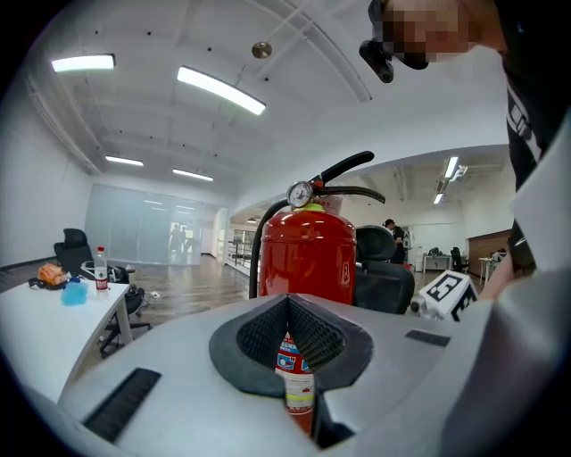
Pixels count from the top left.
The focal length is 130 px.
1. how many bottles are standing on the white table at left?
There is one bottle on the table.
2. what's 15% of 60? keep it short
It's 9
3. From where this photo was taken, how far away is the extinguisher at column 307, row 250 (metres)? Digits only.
0.14
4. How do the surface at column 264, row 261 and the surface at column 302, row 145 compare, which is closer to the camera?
surface at column 264, row 261
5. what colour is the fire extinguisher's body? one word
Red
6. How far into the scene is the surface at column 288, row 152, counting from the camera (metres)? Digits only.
2.99
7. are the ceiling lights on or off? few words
They're switched on
